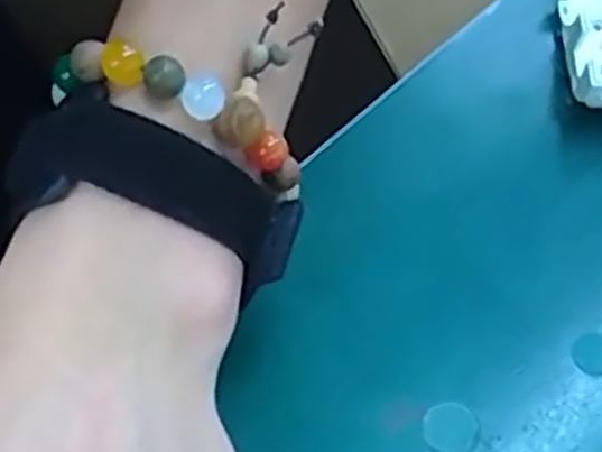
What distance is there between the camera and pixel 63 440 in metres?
0.172

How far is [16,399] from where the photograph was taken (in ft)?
0.576

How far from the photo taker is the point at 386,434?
24.3cm

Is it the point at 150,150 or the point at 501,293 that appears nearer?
the point at 150,150

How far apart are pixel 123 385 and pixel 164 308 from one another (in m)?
0.020

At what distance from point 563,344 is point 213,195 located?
11.9 centimetres

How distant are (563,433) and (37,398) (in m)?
0.148

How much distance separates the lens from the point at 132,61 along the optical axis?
0.205 metres

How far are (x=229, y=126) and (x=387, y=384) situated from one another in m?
0.093

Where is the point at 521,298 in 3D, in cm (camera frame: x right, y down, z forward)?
(7.0, 2.3, 26.6)

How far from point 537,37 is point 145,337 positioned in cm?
20.2

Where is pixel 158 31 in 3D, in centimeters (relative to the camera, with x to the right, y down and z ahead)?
(-3.5, -4.8, 22.0)

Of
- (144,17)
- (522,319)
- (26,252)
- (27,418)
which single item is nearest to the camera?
(27,418)

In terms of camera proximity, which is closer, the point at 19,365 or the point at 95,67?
the point at 19,365

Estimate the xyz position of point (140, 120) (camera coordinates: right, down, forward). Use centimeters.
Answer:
(-3.7, -2.4, 20.4)

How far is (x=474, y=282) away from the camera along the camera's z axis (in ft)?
0.895

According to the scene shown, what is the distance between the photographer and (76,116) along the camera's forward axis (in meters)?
0.203

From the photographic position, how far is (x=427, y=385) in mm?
248

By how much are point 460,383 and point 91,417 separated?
116mm

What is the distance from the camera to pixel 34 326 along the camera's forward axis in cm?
18.3

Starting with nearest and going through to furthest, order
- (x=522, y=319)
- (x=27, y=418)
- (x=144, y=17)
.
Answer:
1. (x=27, y=418)
2. (x=144, y=17)
3. (x=522, y=319)

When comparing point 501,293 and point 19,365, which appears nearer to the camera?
point 19,365

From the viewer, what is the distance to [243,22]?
0.217 meters
